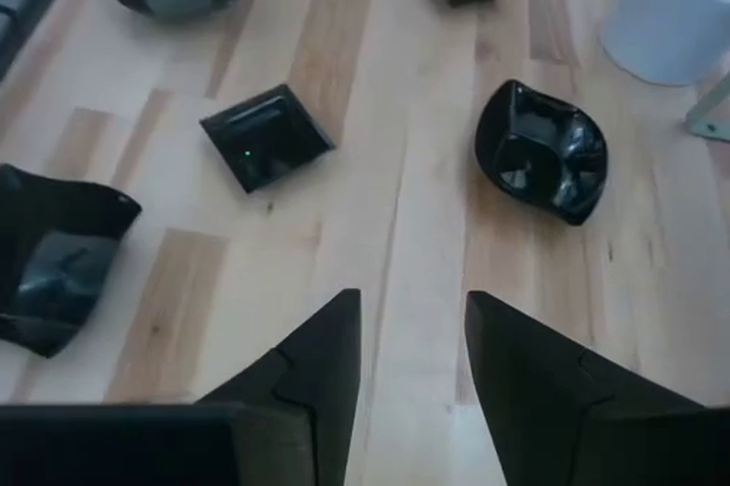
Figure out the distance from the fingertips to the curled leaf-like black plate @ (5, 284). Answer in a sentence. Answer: It measures 24 cm.
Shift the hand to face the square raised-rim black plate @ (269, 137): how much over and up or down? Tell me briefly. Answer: Roughly 8 cm left and 1 cm up.
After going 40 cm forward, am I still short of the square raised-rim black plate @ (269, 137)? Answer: no
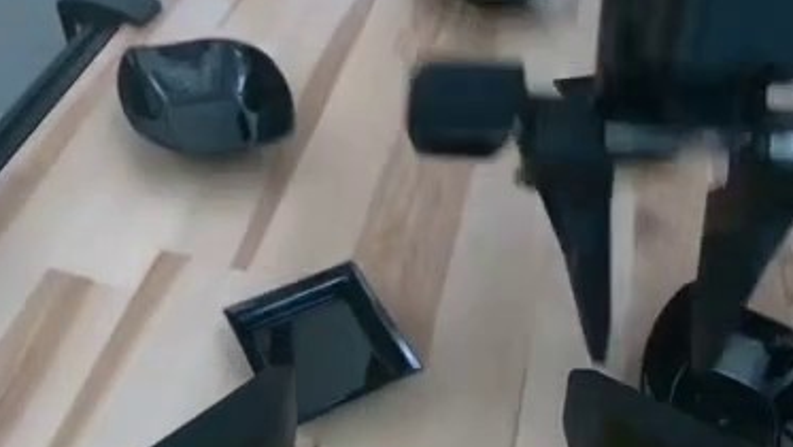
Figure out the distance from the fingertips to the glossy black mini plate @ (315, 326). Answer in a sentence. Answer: It measures 19 cm.
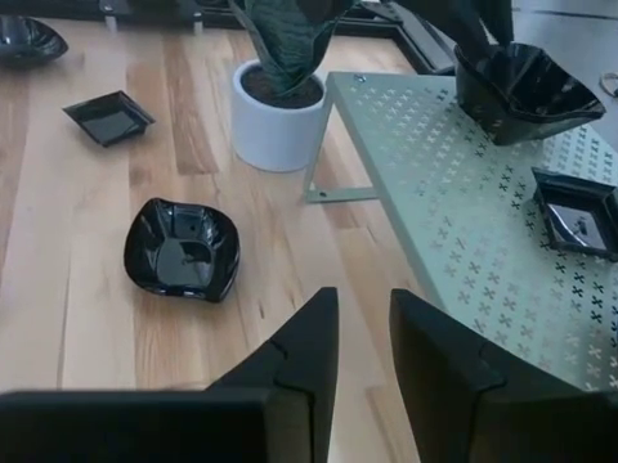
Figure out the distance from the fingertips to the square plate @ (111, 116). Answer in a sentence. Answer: It measures 41 cm.
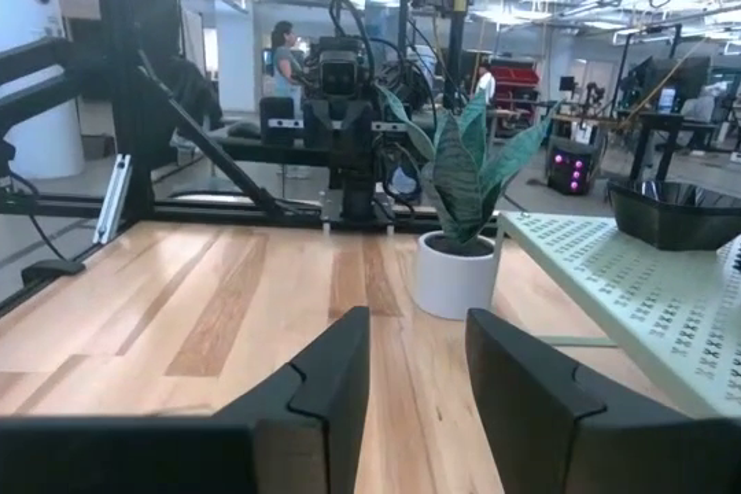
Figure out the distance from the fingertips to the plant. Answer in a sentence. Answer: It measures 35 cm.
